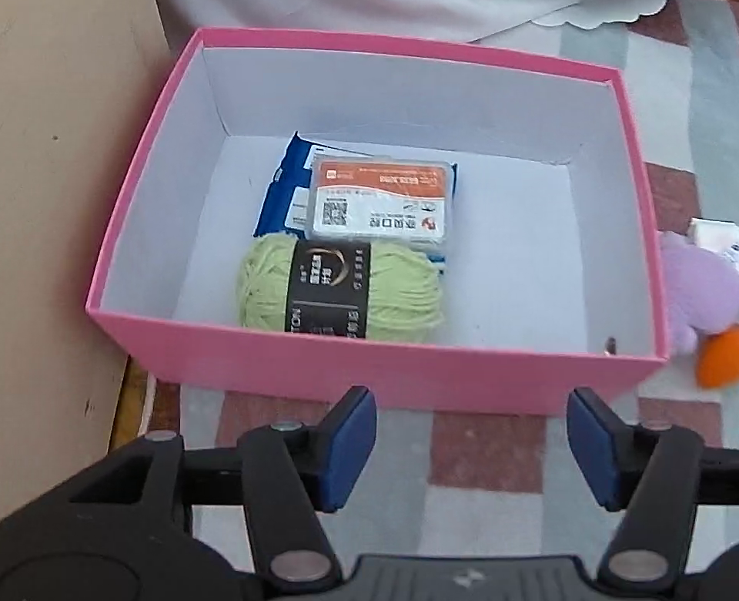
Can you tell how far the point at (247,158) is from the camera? In camera coordinates, the point at (247,158) has a depth of 42.6 centimeters.
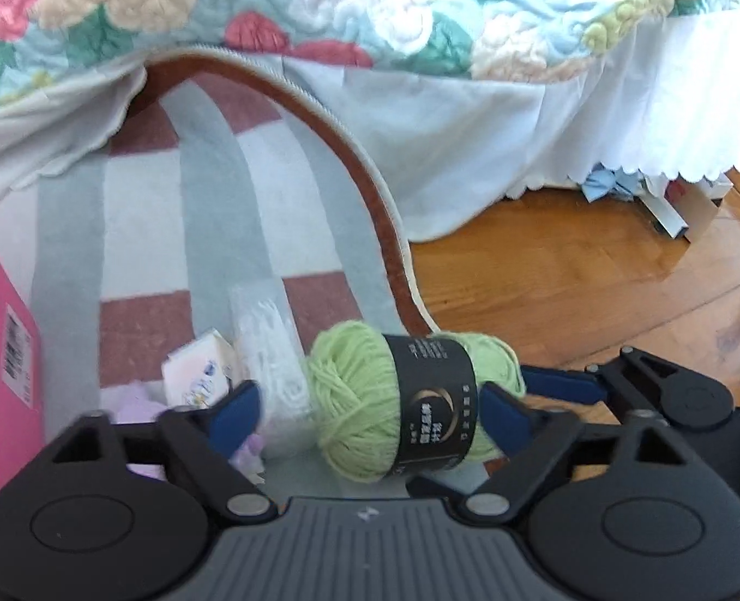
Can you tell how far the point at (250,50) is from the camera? In camera coordinates, the point at (250,50) has a depth of 23.4 centimeters.
